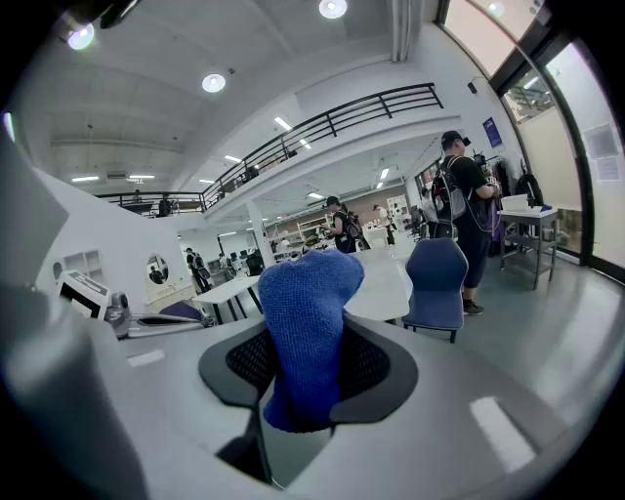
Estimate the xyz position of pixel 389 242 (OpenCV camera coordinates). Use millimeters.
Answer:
(2750, -180, 4881)

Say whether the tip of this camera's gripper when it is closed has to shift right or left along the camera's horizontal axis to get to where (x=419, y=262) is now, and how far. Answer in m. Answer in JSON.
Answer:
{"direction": "right", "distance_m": 0.822}

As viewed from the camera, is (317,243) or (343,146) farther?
(317,243)

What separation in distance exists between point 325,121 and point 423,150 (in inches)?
125.14

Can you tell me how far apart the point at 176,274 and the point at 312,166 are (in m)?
3.810

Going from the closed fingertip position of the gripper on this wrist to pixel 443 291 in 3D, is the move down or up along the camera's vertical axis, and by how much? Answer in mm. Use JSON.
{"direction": "down", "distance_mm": 272}

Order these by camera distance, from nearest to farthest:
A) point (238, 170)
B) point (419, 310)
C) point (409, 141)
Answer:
1. point (419, 310)
2. point (409, 141)
3. point (238, 170)

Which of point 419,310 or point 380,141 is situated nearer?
point 419,310

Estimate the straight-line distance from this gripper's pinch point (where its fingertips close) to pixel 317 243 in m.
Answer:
3.316

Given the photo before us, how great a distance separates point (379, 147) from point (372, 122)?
634 millimetres

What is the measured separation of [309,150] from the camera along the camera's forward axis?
9.257 feet

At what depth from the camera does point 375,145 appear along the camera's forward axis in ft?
7.929

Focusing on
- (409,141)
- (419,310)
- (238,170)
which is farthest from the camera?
(238,170)

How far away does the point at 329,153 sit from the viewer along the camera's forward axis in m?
2.763

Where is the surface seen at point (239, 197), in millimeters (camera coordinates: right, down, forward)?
(-2062, -1438, 3884)

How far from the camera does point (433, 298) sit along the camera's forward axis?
86.1 centimetres

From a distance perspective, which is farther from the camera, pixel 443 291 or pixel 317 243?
pixel 317 243

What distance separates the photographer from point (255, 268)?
4924mm

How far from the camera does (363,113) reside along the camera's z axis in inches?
94.63

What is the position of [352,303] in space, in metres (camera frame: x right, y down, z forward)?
(0.195, 0.268, 0.674)

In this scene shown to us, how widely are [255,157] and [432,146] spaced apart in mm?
5069

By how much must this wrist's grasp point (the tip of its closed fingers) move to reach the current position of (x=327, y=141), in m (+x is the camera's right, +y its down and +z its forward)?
(0.337, -2.241, 2.530)

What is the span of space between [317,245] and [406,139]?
2.908 metres

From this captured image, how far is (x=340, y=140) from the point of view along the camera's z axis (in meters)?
2.547

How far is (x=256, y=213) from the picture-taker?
12.678 feet

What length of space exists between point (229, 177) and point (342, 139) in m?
3.492

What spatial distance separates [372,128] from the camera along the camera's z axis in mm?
2272
